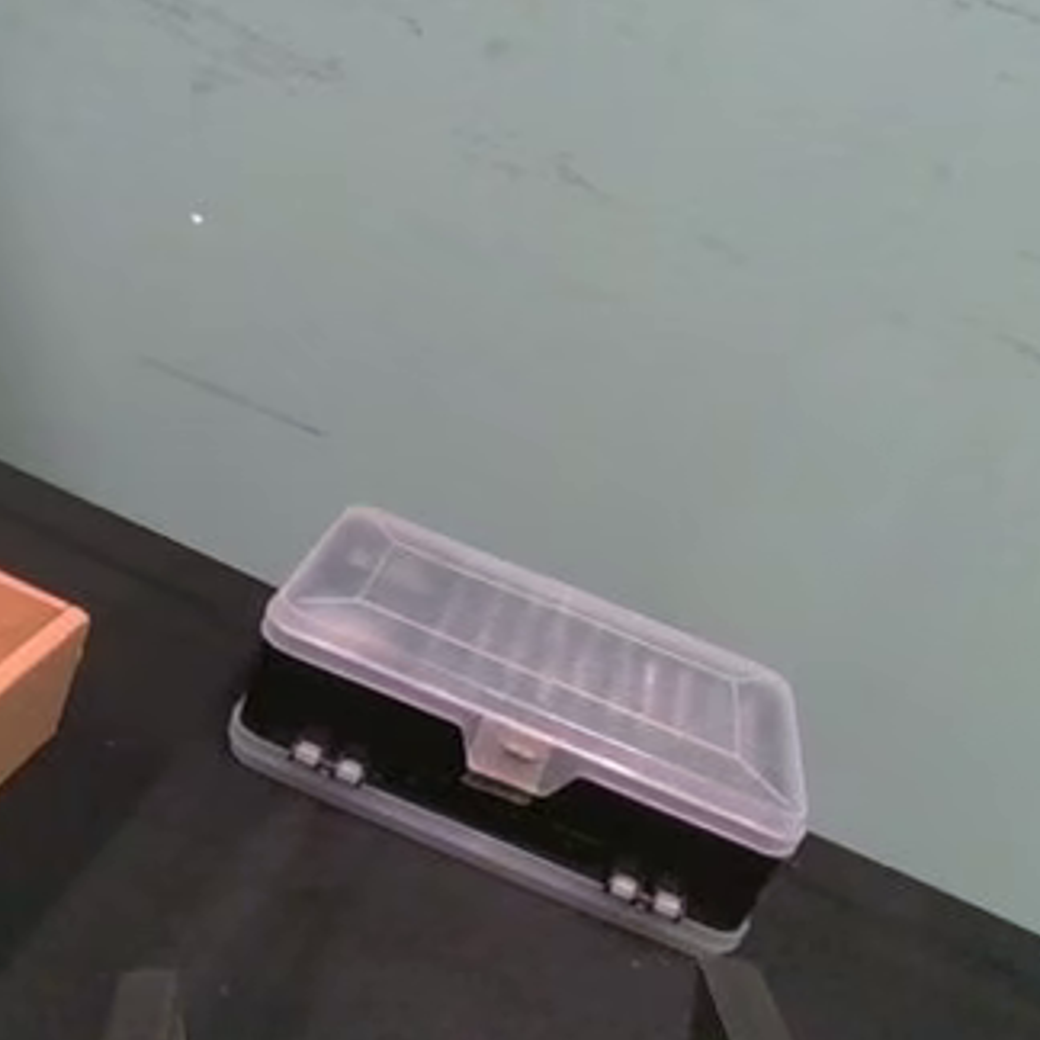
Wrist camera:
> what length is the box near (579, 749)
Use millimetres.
around 153 mm
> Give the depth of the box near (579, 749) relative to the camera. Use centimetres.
around 33.3 cm
